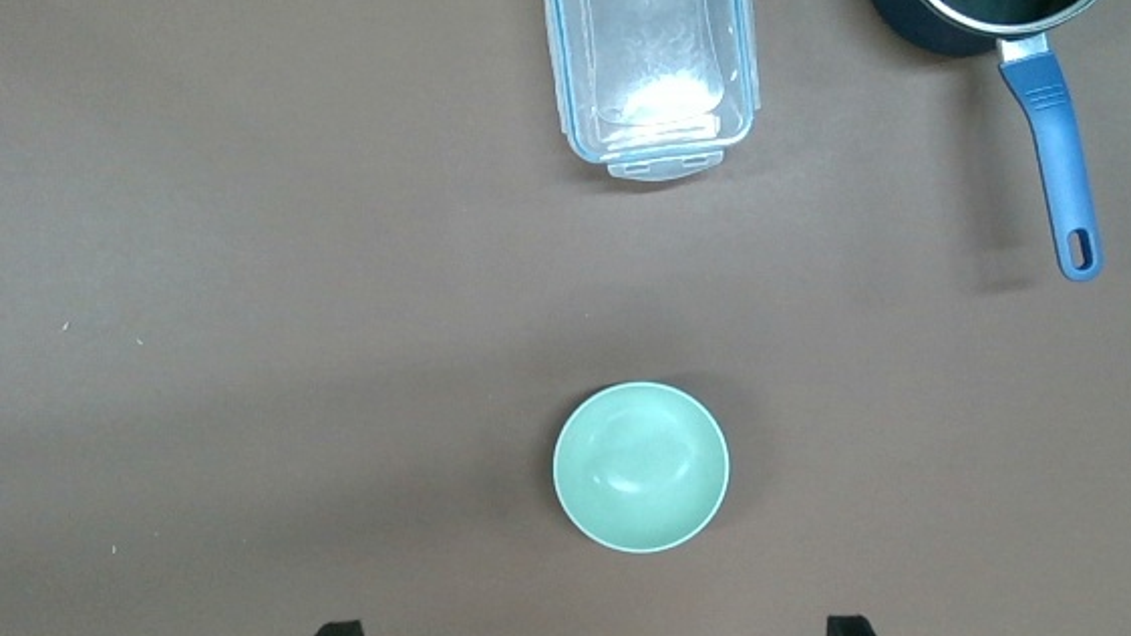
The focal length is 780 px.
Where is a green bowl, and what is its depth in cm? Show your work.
Location: (640, 455)
Edge pixels: (554, 467), (729, 467)
Size in pixels = 729 - 554 = 175 px
Actual size ≈ 13.7 cm
Distance from the camera = focal length * actual size / size in pixels = 780 * 13.7 / 175 = 61.1 cm
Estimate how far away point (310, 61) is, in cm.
59.0
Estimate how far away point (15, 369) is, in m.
0.618
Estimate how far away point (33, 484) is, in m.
0.630
